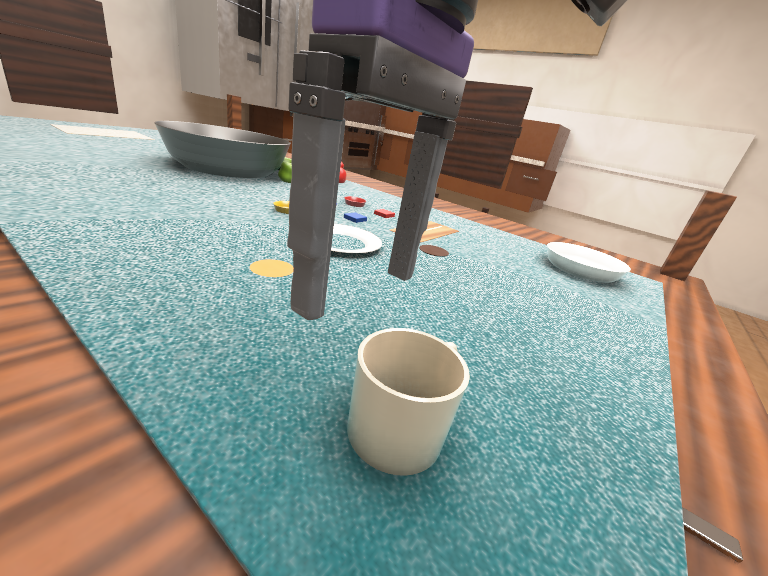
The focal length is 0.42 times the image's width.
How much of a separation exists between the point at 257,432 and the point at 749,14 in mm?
4702

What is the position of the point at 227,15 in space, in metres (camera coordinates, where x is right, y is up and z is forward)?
(-1.135, 1.976, 2.450)

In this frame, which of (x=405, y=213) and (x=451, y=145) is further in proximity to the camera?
(x=451, y=145)

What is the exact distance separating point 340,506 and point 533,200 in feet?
12.933

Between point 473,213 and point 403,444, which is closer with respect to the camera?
point 403,444

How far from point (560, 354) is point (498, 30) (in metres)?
4.705

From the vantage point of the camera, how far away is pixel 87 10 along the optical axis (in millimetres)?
1840

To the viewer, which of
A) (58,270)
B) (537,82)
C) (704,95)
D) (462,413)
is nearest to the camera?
(462,413)

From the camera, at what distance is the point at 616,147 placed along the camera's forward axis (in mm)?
3509

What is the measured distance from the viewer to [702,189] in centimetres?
320.2

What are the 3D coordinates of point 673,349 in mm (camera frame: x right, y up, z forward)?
(490, -104, 572)

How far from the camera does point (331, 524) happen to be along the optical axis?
0.226 metres

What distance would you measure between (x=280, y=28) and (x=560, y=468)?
11.552 feet

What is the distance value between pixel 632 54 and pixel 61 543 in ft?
15.540

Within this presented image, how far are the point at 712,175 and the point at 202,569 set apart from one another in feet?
14.702

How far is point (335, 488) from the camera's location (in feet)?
0.814

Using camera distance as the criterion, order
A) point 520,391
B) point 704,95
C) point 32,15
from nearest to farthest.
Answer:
point 520,391, point 32,15, point 704,95

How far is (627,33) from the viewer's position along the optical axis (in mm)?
3288

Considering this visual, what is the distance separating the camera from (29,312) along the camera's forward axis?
1.226 feet

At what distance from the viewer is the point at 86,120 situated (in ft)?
8.739

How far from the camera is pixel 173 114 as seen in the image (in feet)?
10.175

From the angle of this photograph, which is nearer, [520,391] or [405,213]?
[405,213]

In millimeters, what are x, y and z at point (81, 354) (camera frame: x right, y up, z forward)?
(-298, -66, 333)
